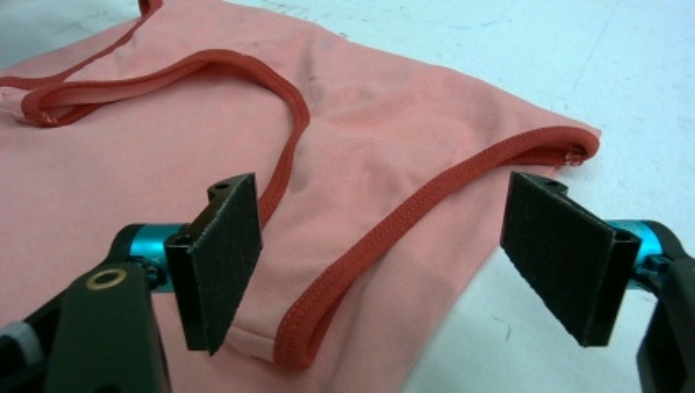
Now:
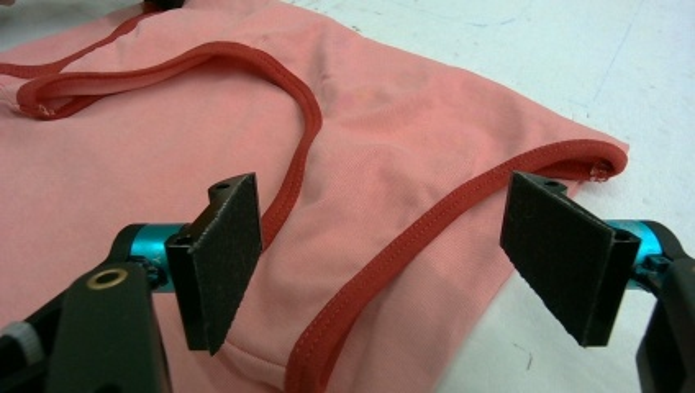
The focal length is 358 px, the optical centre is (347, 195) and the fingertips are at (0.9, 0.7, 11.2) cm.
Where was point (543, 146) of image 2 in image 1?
[519, 134]
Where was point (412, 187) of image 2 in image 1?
[395, 175]
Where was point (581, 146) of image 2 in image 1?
[555, 133]
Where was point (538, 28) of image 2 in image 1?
[518, 28]
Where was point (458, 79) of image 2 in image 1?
[439, 76]
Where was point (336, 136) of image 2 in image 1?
[323, 131]
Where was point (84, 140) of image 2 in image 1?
[85, 144]
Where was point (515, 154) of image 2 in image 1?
[493, 143]
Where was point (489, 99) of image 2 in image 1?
[468, 93]
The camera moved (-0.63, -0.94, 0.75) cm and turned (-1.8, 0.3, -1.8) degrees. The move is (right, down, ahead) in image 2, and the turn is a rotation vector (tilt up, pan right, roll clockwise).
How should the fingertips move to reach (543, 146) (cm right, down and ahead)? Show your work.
Match in image 1: (519, 134)
Lens distortion: small
Corrected for the turn = (519, 134) rotated by (1.8, -0.3, 1.8) degrees = (520, 128)
Disparity in x = 520 − 543 = -23 px
Pixels from centre = 520 − 347 = 173 px
Depth = (focal length × move right − pixels from centre × move ahead) ÷ disparity = (358 × (-0.63) − 173 × 0.75) ÷ (-23) = (-225.54 − 129.75) ÷ (-23) = -355.29 ÷ (-23) = 15.4 cm
Right of the camera = (x − centre x) × depth ÷ focal length = (543 − 347) × 15.4 ÷ 358 = 8.4 cm
Down from the camera = (y − centre y) × depth ÷ focal length = (146 − 195) × 15.4 ÷ 358 = -2.1 cm
From the fingertips = (right, down, depth) − fingertips = (8.4, -2.1, 15.4) − (0.9, 0.7, 11.2) = (7.5, -2.8, 4.2) cm
Would the fingertips close on that exact spot? no
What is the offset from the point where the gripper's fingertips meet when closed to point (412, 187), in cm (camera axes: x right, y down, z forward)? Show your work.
Match in image 1: (395, 175)
Lens distortion: small
Corrected for the turn = (395, 175) rotated by (1.8, -0.3, 1.8) degrees = (394, 165)
Disparity in y = 165 − 187 = -22 px
Pixels from centre = 165 − 195 = -30 px
Depth = (focal length × move down − pixels from centre × move ahead) ÷ disparity = (358 × (-0.94) − (-30) × 0.75) ÷ (-22) = (-336.52 − (-22.5)) ÷ (-22) = -314.02 ÷ (-22) = 14.3 cm
Right of the camera = (x − centre x) × depth ÷ focal length = (412 − 347) × 14.3 ÷ 358 = 2.6 cm
Down from the camera = (y − centre y) × depth ÷ focal length = (187 − 195) × 14.3 ÷ 358 = -0.3 cm
From the fingertips = (right, down, depth) − fingertips = (2.6, -0.3, 14.3) − (0.9, 0.7, 11.2) = (1.7, -1.0, 3.1) cm
Would the fingertips close on that exact spot? no
